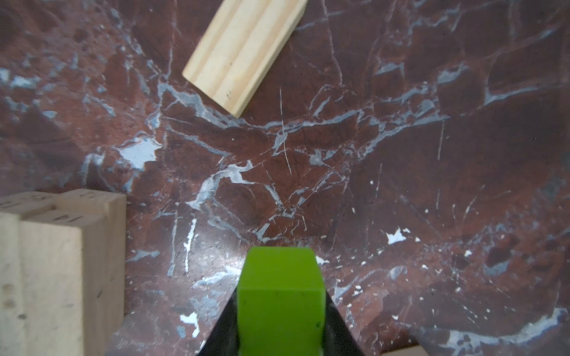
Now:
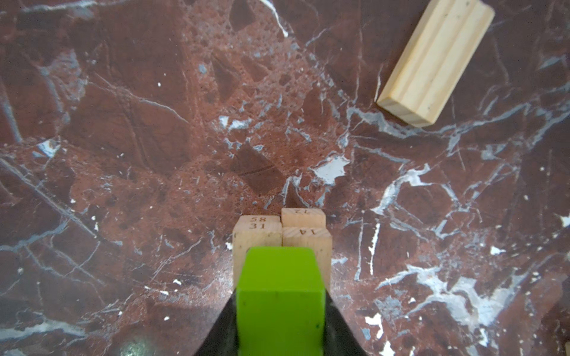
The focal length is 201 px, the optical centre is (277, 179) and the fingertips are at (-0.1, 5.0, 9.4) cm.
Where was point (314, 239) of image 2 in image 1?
[59, 227]
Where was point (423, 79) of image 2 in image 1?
[221, 60]
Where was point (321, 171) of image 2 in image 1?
[128, 152]
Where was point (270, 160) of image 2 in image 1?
[64, 130]
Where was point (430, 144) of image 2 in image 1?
[254, 140]
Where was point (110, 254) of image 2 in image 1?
out of view
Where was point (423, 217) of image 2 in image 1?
[244, 218]
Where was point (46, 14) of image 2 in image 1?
out of view
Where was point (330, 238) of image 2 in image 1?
[83, 227]
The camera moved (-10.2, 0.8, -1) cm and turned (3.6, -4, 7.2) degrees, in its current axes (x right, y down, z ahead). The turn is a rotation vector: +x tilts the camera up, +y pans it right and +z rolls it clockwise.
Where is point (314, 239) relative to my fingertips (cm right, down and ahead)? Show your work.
Match in image 1: (59, 227)
Lens distortion: small
Corrected for the turn = (59, 227) rotated by (-3.6, 4, -7.2) degrees = (91, 262)
Disparity in x = 91 - 314 = -223 px
Pixels from centre = 91 - 277 = -186 px
Depth = (focal length * move right - pixels from centre * move ahead) / disparity = (201 * (-10.2) - (-186) * (-1)) / (-223) = (-2050.2 - 186) / (-223) = -2236.2 / (-223) = 10.0 cm
Right of the camera ≈ 1.8 cm
Down from the camera ≈ 2.8 cm
From the fingertips = (right, down, depth) - fingertips = (1.8, 2.8, 10.0) - (-0.1, 5.0, 9.4) = (1.9, -2.2, 0.6) cm
If I closed now, would that point be between the fingertips? maybe
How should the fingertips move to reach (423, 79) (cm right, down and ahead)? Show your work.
Match in image 1: (221, 60)
Lens distortion: small
Corrected for the turn = (221, 60) rotated by (-3.6, 4, -7.2) degrees = (225, 85)
Disparity in x = 225 - 423 = -198 px
Pixels from centre = 225 - 277 = -52 px
Depth = (focal length * move right - pixels from centre * move ahead) / disparity = (201 * (-10.2) - (-52) * (-1)) / (-198) = (-2050.2 - 52) / (-198) = -2102.2 / (-198) = 10.6 cm
Right of the camera ≈ 7.7 cm
Down from the camera ≈ -4.9 cm
From the fingertips = (right, down, depth) - fingertips = (7.7, -4.9, 10.6) - (-0.1, 5.0, 9.4) = (7.8, -9.9, 1.2) cm
If I closed now, would that point be between the fingertips? no
